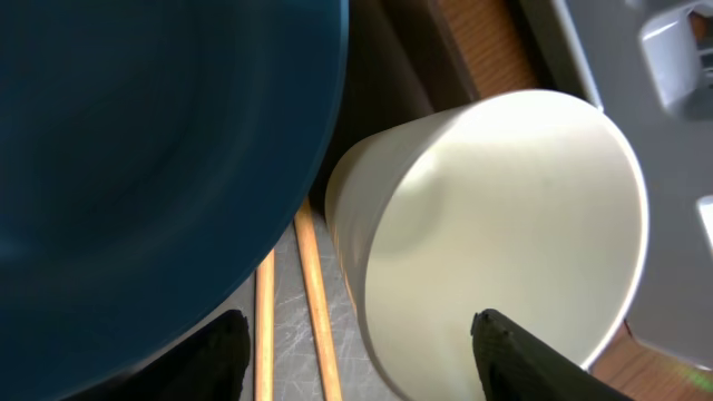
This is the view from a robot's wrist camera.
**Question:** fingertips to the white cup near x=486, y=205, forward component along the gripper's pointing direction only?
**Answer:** Something like 47 mm.

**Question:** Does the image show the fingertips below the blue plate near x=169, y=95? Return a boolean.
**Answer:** True.

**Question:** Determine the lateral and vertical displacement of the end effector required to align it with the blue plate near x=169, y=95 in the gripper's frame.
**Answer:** You'd move 68 mm to the left and 50 mm up.

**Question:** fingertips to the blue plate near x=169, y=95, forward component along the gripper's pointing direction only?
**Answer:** Something like 62 mm.

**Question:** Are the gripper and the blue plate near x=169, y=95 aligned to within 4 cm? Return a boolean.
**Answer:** false

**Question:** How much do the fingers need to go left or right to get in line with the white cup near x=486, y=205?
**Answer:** Close to 47 mm to the right.

